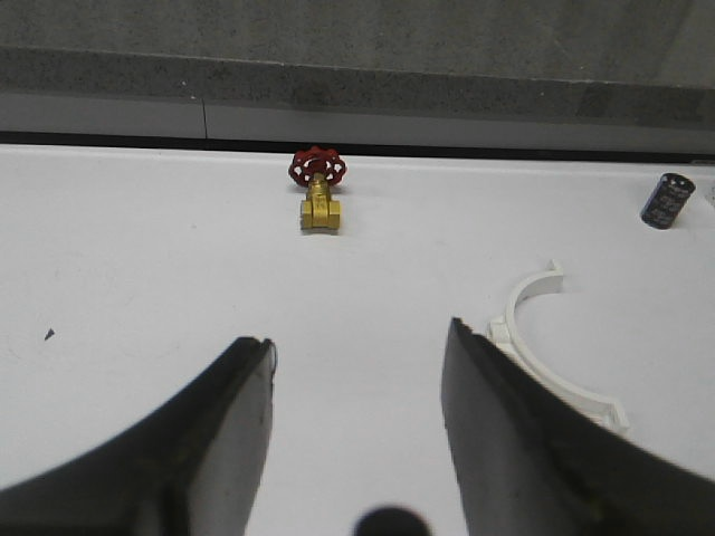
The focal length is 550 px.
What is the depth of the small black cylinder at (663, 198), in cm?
49.7
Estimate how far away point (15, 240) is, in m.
0.43
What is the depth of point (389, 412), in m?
0.36
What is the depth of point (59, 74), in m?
0.48
